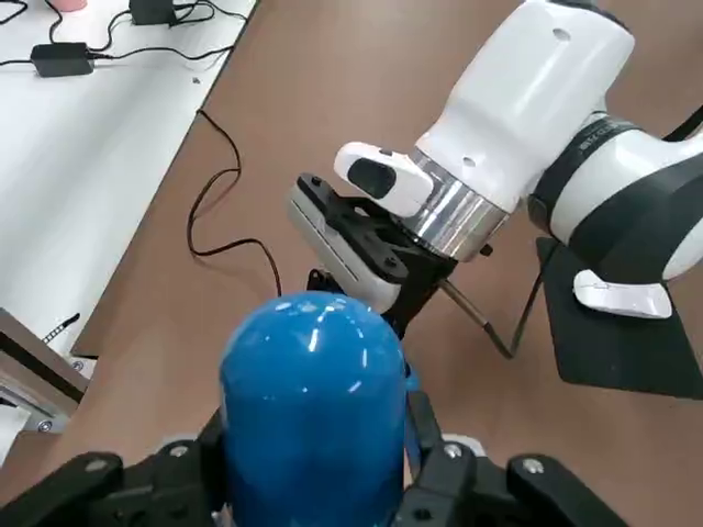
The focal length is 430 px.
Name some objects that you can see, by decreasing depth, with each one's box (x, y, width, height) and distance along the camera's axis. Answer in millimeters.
- black power adapter: [30, 43, 63, 35]; 749 mm
- white computer mouse: [573, 270, 99, 48]; 502 mm
- black mouse pad: [543, 246, 160, 154]; 478 mm

